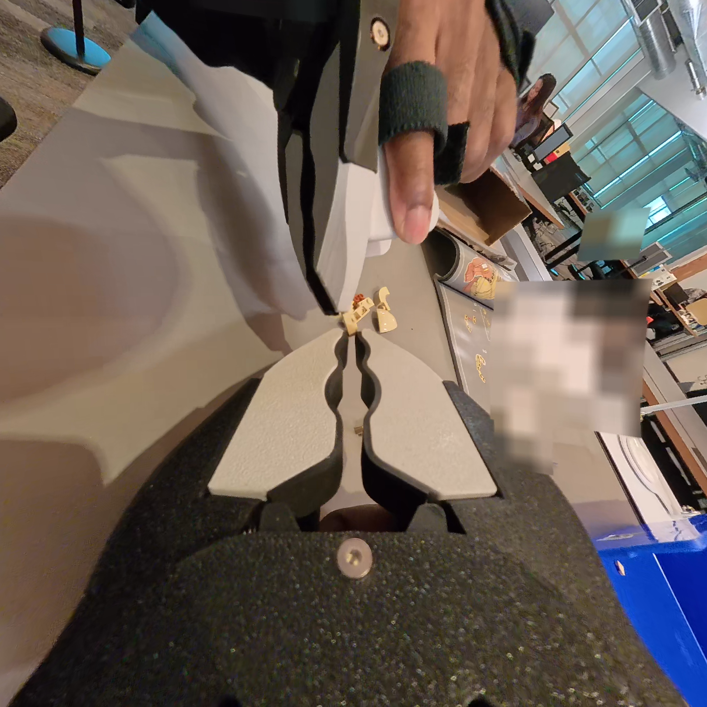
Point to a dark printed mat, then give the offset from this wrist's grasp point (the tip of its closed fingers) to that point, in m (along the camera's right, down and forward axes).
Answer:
(466, 344), offset (0.116, 0.000, 0.159)

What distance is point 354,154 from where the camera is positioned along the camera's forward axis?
103 mm

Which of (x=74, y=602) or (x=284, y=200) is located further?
(x=284, y=200)

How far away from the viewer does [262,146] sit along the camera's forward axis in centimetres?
27.1

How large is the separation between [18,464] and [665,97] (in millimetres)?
8360

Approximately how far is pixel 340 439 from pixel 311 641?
0.128ft

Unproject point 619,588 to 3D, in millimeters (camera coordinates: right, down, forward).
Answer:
(228, 202, 255)

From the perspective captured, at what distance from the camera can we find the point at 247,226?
212mm

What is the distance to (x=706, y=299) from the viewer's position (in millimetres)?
3937

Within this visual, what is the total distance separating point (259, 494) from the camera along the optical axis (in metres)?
0.063

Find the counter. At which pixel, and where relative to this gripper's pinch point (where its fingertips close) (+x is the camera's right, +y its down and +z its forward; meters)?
(126, 214), offset (-0.126, -0.068, 0.021)

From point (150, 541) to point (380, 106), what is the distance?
0.145m

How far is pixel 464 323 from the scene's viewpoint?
12.67 inches

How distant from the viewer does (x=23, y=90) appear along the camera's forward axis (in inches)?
40.80

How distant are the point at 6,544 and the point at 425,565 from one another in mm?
128

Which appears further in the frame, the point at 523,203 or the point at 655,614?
the point at 523,203

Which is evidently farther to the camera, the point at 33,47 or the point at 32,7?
the point at 32,7

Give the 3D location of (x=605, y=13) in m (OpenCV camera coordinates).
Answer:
(4.042, -5.454, 4.757)

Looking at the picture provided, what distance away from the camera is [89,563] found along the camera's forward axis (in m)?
0.099
